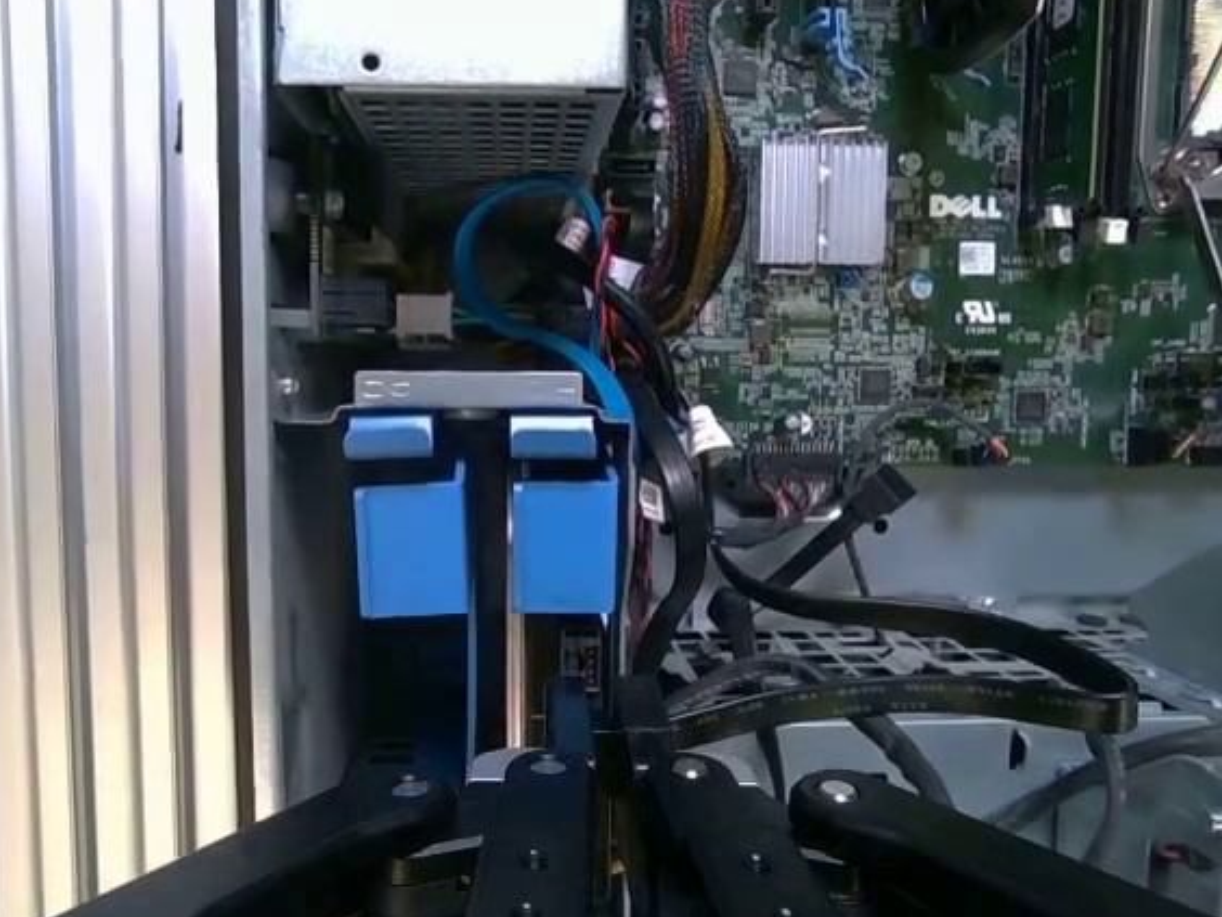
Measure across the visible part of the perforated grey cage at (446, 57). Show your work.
Real span ≈ 6.2 cm
Edge pixels: (278, 57), (627, 57)
Span in the image = 627 − 278 = 349 px
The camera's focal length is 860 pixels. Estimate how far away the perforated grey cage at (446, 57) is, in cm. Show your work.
Depth = focal length × real span / span in the image = 860 × 6.2 / 349 = 15.3 cm
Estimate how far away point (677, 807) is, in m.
0.107
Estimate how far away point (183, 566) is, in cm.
31.9
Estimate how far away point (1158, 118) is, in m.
0.297
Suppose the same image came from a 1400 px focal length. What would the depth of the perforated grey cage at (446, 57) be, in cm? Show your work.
Depth = focal length × real span / span in the image = 1400 × 6.2 / 349 = 24.9 cm
